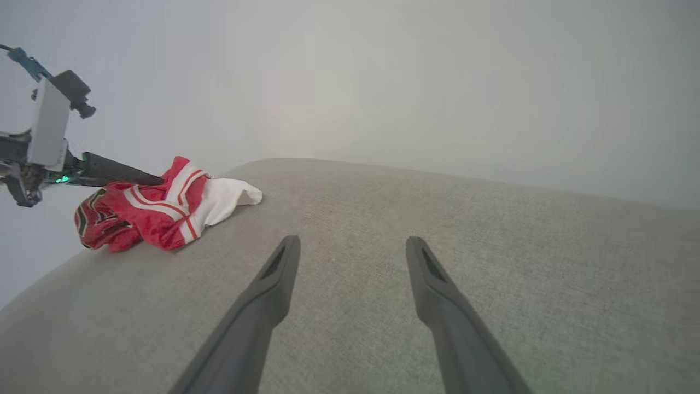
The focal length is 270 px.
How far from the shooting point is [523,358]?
137 mm

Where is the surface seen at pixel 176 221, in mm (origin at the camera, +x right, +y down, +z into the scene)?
(-192, 29, 300)

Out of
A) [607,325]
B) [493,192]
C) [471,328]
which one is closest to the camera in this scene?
[471,328]

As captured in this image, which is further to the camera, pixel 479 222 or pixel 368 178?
pixel 368 178

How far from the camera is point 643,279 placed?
16.0 centimetres

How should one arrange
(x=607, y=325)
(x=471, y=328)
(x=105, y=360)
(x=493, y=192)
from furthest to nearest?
(x=493, y=192) → (x=105, y=360) → (x=607, y=325) → (x=471, y=328)

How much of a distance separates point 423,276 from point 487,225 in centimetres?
17.9

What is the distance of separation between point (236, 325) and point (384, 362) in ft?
0.35

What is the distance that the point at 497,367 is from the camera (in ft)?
0.18

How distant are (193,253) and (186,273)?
0.104 feet

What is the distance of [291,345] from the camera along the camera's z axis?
0.17 meters

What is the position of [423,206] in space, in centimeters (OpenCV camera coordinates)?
(7.5, 1.0, 27.3)

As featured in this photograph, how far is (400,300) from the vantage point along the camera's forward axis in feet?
0.59

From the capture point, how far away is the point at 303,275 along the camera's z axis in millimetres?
219

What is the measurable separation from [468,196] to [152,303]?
0.31 metres

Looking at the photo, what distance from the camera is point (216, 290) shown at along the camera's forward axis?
0.23m

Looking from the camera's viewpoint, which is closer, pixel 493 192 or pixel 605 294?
pixel 605 294

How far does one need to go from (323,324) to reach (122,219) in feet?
0.99

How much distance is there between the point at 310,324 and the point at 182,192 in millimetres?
235

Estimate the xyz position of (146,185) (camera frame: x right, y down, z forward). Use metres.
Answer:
(-0.247, -0.012, 0.328)

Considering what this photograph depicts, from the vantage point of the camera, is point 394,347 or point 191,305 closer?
point 394,347

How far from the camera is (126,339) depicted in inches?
8.24

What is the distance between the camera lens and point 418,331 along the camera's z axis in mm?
160
